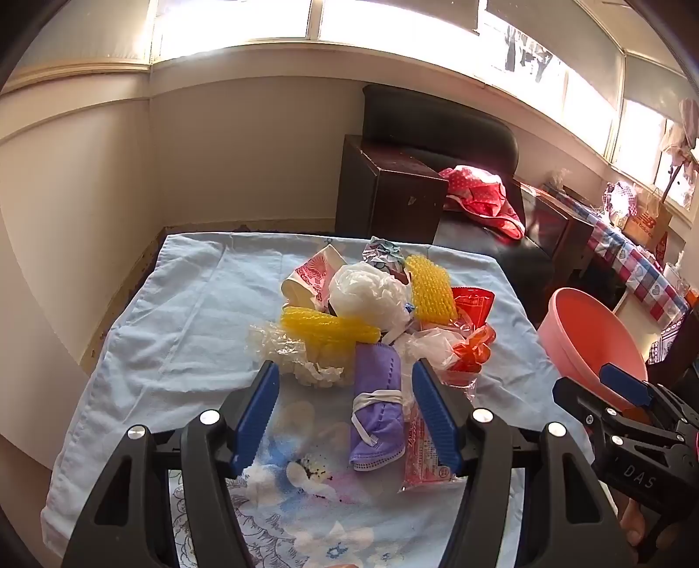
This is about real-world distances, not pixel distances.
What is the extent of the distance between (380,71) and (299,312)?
3.938ft

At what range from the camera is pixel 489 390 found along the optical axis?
8.98 inches

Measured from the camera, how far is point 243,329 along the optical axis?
0.851ft

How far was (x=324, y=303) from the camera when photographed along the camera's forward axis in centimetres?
28.4

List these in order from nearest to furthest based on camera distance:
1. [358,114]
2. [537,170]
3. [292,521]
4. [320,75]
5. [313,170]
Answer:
[292,521], [320,75], [358,114], [313,170], [537,170]

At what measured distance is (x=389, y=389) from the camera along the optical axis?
186 mm

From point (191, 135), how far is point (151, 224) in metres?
0.480

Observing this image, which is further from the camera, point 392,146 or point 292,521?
point 392,146

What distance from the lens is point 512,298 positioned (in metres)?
0.336

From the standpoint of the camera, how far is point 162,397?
18.3 cm

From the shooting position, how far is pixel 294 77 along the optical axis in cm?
84.5

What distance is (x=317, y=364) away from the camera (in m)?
0.197

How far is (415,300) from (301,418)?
0.534 feet

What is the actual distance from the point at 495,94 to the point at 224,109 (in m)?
1.326

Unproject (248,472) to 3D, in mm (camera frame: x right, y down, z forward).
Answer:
(-70, 125, 153)

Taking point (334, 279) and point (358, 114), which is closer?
point (334, 279)

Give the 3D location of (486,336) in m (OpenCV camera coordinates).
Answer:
(0.132, 0.038, 0.229)

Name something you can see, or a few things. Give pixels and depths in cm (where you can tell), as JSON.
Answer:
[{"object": "paper cup", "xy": [308, 278], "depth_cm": 28.1}, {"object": "clear wrapper", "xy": [422, 455]}, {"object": "light blue cloth", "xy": [175, 323], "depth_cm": 24.8}, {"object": "white plastic bag", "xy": [369, 291], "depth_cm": 20.4}, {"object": "purple face mask", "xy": [377, 411], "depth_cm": 17.5}]
